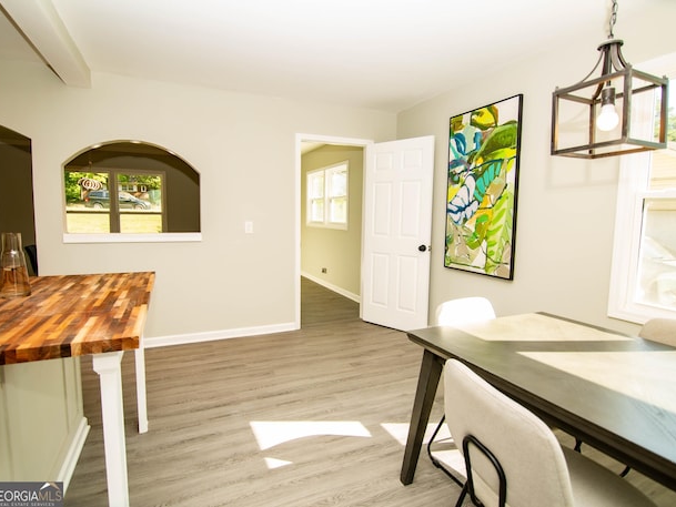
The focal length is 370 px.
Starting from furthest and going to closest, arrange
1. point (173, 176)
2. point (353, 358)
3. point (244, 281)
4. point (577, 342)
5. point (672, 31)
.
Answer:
point (173, 176), point (244, 281), point (353, 358), point (672, 31), point (577, 342)

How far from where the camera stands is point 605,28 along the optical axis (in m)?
2.33

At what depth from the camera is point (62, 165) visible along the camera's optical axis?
3.26 meters

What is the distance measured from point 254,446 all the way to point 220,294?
2.04 metres

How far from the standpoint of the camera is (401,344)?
370 cm

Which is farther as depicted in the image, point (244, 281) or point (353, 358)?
point (244, 281)

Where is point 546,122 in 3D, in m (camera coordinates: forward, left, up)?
(2.72, -1.54, 0.96)

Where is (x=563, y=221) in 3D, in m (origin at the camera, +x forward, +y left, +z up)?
(2.63, -1.61, 0.23)

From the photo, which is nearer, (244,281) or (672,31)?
(672,31)

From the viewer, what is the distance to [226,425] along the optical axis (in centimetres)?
226

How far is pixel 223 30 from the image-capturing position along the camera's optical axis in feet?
8.37

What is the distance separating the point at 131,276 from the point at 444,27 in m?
2.53

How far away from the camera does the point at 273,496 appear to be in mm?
1700

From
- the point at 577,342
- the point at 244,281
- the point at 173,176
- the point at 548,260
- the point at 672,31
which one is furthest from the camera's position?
the point at 173,176

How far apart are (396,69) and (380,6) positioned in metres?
0.98

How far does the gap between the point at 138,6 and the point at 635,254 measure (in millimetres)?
3397

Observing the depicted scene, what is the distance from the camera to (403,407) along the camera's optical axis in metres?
2.47

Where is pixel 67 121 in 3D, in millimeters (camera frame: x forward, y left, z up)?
(3206, 2310, 1128)

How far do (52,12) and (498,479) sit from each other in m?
3.20

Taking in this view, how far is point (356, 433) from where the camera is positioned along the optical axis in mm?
2188

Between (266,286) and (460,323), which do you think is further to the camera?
(266,286)

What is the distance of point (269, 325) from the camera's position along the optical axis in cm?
407

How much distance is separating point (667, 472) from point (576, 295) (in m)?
1.99
